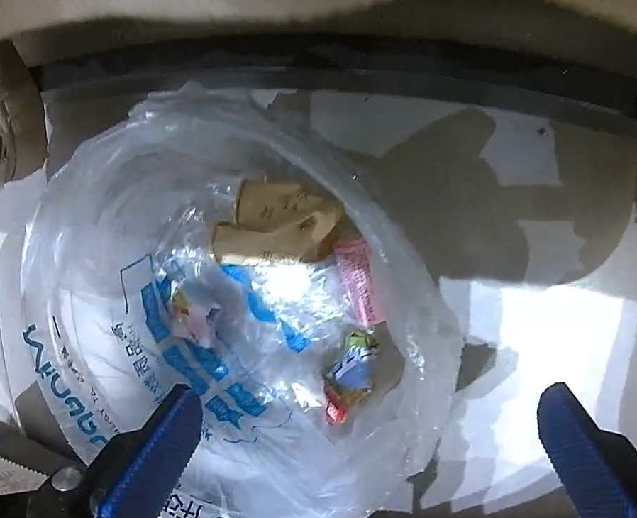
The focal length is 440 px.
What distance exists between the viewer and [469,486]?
0.327 meters

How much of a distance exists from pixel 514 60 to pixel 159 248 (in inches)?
10.81

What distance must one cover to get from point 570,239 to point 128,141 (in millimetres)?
295

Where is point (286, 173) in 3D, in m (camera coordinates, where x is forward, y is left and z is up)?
(0.288, 0.022, 0.057)

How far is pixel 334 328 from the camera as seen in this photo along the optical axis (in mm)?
315

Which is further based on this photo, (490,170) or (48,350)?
(490,170)

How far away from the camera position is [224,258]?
0.962 feet

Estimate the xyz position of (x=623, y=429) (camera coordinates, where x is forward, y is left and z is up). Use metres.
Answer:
(0.290, -0.263, -0.149)

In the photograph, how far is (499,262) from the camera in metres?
0.299

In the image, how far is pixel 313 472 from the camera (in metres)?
0.255

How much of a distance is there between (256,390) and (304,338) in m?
0.068

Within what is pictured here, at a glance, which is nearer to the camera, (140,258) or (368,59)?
(368,59)

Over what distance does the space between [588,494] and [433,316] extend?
9.8 centimetres

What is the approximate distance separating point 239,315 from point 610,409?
0.317 meters

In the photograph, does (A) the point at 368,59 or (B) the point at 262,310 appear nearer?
(A) the point at 368,59

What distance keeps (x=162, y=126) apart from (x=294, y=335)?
18.7 centimetres

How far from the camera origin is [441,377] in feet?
0.536

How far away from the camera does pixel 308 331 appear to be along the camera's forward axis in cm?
31.9

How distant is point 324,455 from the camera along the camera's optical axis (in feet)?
0.892

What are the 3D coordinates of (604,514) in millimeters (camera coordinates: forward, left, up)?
(63, -57, -52)

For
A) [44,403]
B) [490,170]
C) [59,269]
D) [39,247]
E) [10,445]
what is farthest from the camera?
[44,403]

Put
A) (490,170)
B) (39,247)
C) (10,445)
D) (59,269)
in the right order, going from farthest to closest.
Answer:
(10,445) > (490,170) > (59,269) > (39,247)

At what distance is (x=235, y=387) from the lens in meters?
0.348
